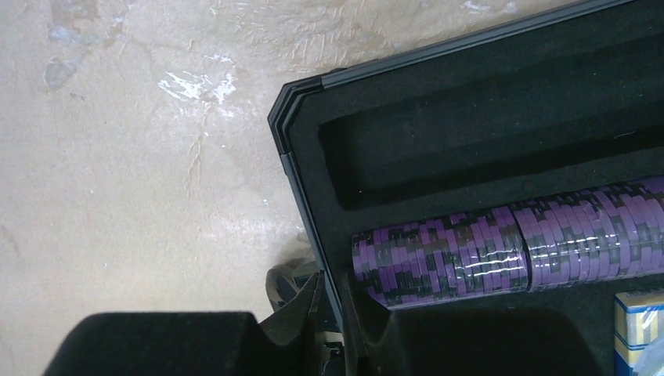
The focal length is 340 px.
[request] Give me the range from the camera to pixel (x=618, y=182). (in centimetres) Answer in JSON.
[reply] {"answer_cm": 13.0}
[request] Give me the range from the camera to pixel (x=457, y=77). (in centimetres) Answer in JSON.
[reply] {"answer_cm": 12.6}
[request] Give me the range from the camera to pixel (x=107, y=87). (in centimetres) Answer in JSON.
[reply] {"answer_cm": 19.9}
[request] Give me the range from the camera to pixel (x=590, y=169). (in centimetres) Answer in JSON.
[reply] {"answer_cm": 13.0}
